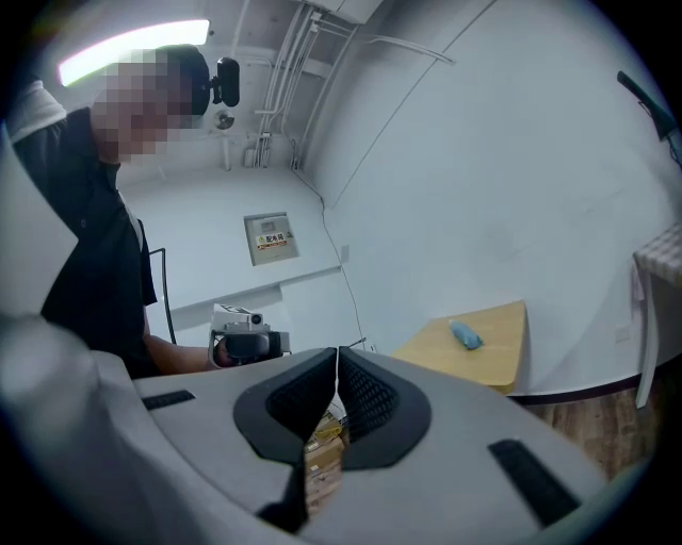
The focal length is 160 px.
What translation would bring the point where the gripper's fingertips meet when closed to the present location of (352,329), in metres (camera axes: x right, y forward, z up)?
(0.115, 1.475, -0.538)

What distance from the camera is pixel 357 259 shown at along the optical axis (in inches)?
63.80

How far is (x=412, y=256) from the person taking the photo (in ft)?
3.57

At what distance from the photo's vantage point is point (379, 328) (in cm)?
156.9

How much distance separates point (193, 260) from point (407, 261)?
1.79 metres

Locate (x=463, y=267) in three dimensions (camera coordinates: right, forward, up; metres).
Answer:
(0.707, 0.811, 0.021)

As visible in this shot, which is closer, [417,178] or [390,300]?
[417,178]

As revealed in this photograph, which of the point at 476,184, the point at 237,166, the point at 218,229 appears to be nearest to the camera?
the point at 476,184

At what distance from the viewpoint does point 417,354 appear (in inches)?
26.04

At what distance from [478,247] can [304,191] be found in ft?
6.21

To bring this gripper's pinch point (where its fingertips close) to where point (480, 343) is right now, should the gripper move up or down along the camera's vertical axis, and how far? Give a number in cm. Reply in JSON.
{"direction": "down", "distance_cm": 20.4}

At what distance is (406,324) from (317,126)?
225.9 centimetres

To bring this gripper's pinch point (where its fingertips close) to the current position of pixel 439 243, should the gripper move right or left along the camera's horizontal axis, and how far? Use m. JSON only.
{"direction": "right", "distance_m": 0.615}

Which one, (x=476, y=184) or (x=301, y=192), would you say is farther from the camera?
(x=301, y=192)

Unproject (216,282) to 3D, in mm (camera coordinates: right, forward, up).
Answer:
(-1058, 1171, -96)

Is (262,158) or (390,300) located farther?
(262,158)

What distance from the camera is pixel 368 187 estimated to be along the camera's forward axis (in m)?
1.27

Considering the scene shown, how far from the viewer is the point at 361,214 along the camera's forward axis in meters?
1.42

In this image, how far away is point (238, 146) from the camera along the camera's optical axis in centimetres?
138.0

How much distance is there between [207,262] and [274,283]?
2.106 feet

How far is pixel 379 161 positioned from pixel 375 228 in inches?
21.41

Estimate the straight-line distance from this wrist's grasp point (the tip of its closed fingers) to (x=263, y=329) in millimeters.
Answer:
226

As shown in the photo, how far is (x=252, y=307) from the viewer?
1.33 m

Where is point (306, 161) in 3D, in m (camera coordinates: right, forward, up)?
(-0.466, 1.871, 1.461)

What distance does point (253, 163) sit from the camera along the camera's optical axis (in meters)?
1.64

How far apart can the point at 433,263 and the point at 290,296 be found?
1.20 metres

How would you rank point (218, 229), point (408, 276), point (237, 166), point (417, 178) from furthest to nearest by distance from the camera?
point (237, 166) > point (218, 229) > point (408, 276) > point (417, 178)
